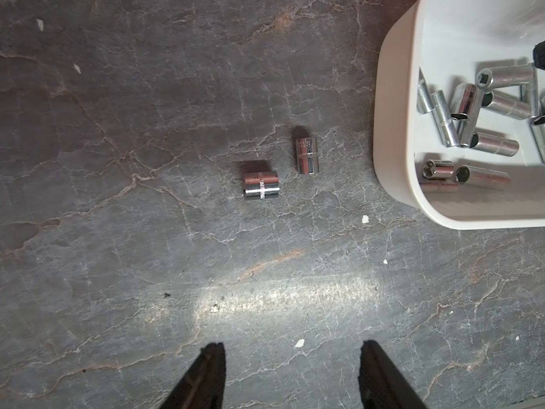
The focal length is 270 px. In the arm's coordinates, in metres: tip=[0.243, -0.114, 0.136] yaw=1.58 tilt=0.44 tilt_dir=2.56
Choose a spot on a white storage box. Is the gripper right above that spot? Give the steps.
White storage box: pixel (490, 7)
Where the gripper would land: (251, 250)
Gap right in the image ≈ 0.187 m
Gap up in the image ≈ 0.180 m
Image right, in the arm's axes = (cos(yaw), sin(yaw)) = (cos(1.58), sin(1.58)) = (-0.009, 1.000)
Image up, in the arm's axes = (-sin(yaw), cos(yaw)) = (-1.000, -0.009)
Move = gap right × image right + gap up × image up = 0.187 × (-0.009, 1.000) + 0.180 × (-1.000, -0.009) = (-0.182, 0.185) m
Goal = tip + move = (0.243, -0.114) + (-0.182, 0.185) = (0.061, 0.071) m
Distance to move = √((-0.182)² + 0.185²) = 0.260 m
Lined up (within 0.02 m)? 0.260 ≥ 0.02, so no
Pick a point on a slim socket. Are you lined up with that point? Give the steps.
Slim socket: pixel (474, 176)
Where the gripper would land: (251, 250)
Gap right in the image ≈ 0.198 m
Gap up in the image ≈ 0.055 m
Image right, in the arm's axes = (cos(yaw), sin(yaw)) = (cos(1.58), sin(1.58)) = (-0.009, 1.000)
Image up, in the arm's axes = (-sin(yaw), cos(yaw)) = (-1.000, -0.009)
Move = gap right × image right + gap up × image up = 0.198 × (-0.009, 1.000) + 0.055 × (-1.000, -0.009) = (-0.057, 0.198) m
Goal = tip + move = (0.243, -0.114) + (-0.057, 0.198) = (0.186, 0.084) m
Distance to move = √((-0.057)² + 0.198²) = 0.206 m
Lined up (within 0.02 m)? 0.206 ≥ 0.02, so no
